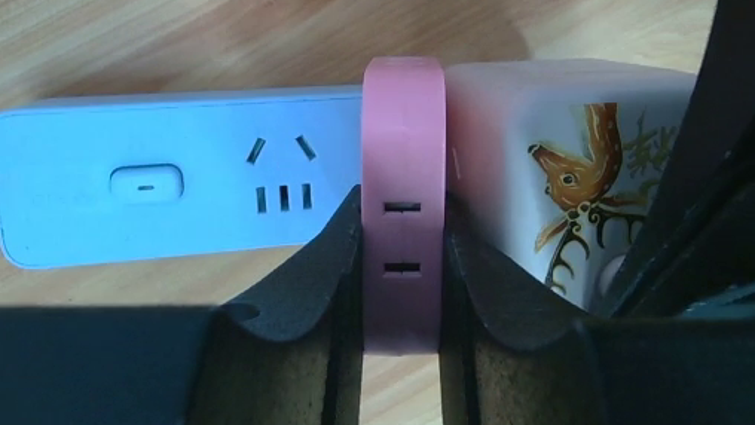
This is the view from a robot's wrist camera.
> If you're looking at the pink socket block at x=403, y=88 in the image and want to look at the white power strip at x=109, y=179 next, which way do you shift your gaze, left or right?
left
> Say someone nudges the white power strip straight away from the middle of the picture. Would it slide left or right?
left
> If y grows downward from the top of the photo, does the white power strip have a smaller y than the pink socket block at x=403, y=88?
no
